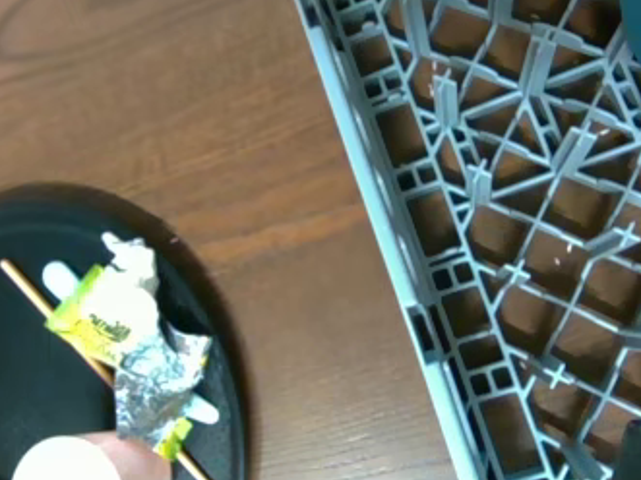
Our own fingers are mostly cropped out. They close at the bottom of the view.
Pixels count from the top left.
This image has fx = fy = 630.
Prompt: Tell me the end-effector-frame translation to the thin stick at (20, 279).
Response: It's 21 cm to the left, 15 cm down and 35 cm forward in the gripper's frame.

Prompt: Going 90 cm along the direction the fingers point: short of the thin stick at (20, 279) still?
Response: No.

